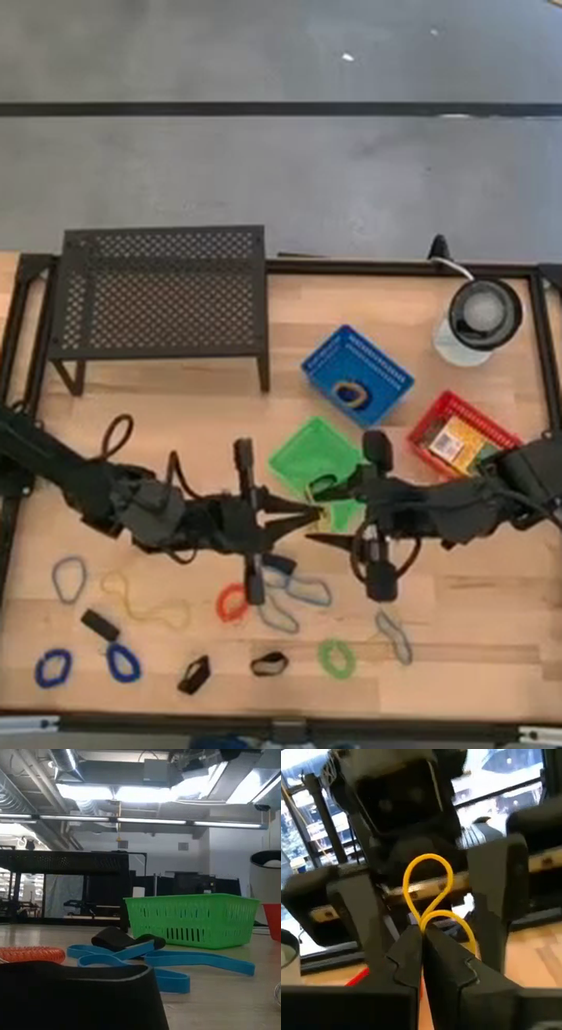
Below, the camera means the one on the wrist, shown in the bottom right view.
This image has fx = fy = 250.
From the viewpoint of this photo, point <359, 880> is 0.15 meters away.
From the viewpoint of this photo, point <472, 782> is 2.98 meters away.
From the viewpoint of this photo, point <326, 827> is 1.11 meters away.
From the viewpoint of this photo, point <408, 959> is 0.07 meters away.
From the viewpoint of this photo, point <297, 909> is 0.16 meters away.
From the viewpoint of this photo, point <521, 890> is 0.14 meters away.
